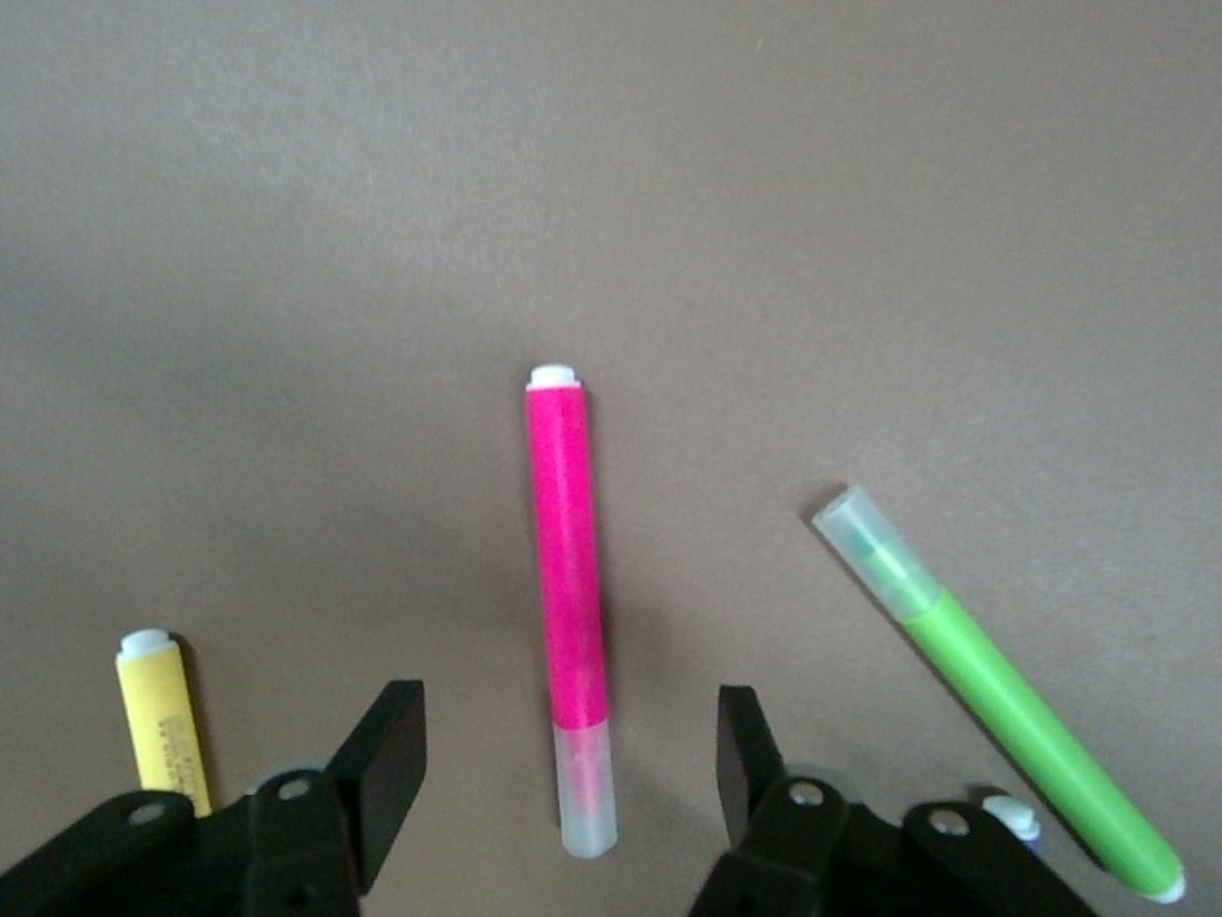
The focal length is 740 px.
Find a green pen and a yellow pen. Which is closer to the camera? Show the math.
Green pen: pixel (1003, 717), depth ≈ 18.6 cm
Yellow pen: pixel (163, 717), depth ≈ 21.0 cm
Depths: 18.6 < 21.0
Closer: green pen
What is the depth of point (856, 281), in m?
0.197
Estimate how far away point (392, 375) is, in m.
0.210
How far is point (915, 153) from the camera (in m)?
0.195
